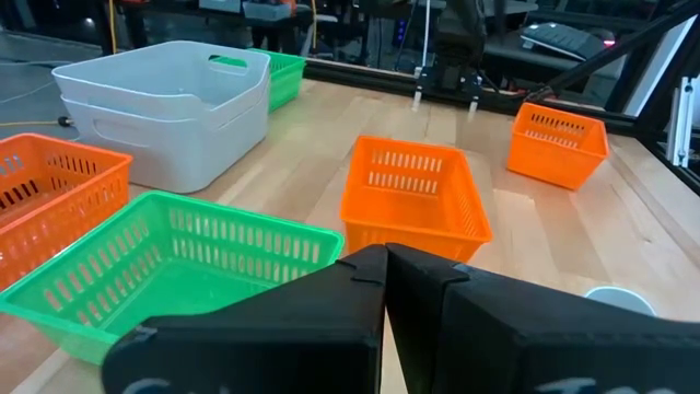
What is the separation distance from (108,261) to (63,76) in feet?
0.697

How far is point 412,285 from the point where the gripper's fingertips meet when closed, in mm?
33

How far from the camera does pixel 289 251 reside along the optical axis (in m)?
0.245

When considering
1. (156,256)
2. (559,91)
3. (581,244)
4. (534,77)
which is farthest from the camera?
(534,77)

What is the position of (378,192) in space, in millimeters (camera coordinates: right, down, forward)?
(28, -8, 387)

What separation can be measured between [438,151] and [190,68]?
352 millimetres

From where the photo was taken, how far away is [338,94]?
2.202 ft

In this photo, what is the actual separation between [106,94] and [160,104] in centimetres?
5.1

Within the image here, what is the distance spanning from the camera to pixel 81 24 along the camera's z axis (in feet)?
9.846

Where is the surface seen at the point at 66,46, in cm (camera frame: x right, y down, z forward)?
(-245.2, -130.7, 299.1)

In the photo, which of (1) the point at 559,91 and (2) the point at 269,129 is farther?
(1) the point at 559,91

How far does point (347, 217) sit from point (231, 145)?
195 millimetres

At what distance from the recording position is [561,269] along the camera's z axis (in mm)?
325

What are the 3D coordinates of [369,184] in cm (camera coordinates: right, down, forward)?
(1.7, -1.7, 38.7)

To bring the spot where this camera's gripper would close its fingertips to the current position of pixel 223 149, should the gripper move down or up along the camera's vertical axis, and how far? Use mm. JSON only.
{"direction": "up", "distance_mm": 73}

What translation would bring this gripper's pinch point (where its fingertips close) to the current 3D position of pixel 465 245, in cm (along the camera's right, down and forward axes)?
(7.4, 1.5, 15.4)

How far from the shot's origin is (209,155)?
356 mm

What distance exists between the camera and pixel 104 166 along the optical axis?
0.301 metres

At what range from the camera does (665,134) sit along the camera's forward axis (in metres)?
0.609

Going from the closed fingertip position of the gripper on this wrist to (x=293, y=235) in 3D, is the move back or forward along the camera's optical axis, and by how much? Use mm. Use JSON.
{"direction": "forward", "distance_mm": 130}

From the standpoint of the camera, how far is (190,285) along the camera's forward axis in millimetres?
255

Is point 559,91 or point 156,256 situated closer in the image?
point 156,256

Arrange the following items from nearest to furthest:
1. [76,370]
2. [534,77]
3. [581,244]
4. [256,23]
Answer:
[76,370] < [581,244] < [534,77] < [256,23]

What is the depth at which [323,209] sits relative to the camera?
0.363 m

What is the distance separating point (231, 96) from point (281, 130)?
0.081 m

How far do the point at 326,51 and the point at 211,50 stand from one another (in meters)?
2.669
